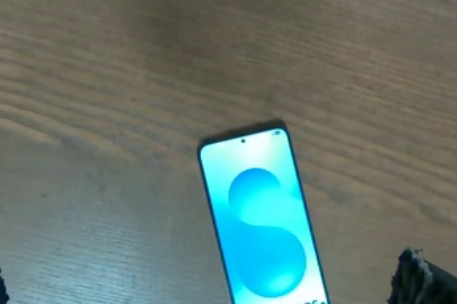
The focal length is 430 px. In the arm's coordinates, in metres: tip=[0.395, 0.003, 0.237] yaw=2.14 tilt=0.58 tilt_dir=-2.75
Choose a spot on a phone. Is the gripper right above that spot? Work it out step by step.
Phone: pixel (247, 163)
Spot straight below the gripper: (162, 209)
Offset right in the image ≈ 0.066 m
Offset up in the image ≈ 0.036 m
Image right, in the arm's axes = (cos(yaw), sin(yaw)) = (cos(2.14), sin(2.14)) = (-0.539, 0.842)
Image up, in the arm's axes = (-sin(yaw), cos(yaw)) = (-0.842, -0.539)
Move = offset right · image right + offset up · image up = 0.066 · (-0.539, 0.842) + 0.036 · (-0.842, -0.539) = (-0.066, 0.036) m
Target = tip + move = (0.395, 0.003) + (-0.066, 0.036) = (0.329, 0.039) m
Length of the move = √((-0.066)² + 0.036²) = 0.075 m
Lined up (within 0.02 m)? 0.075 ≥ 0.02, so no
